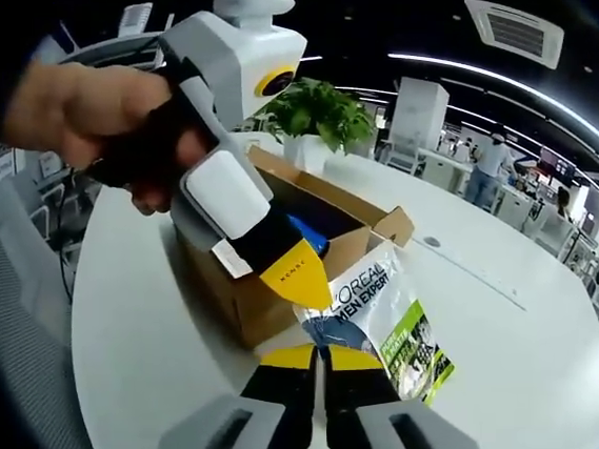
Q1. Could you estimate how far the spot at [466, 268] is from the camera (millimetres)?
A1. Approx. 319 mm.

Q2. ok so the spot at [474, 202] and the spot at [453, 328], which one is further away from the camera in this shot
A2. The spot at [474, 202].

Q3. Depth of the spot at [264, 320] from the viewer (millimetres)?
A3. Approx. 171 mm.

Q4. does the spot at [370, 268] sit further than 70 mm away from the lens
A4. Yes.

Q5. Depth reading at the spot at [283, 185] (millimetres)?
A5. Approx. 323 mm.

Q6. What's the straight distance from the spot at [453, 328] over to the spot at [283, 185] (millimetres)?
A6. Approx. 304 mm.

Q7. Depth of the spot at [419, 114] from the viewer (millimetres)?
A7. Approx. 4211 mm.

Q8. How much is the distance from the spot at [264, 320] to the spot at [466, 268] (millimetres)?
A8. Approx. 368 mm.

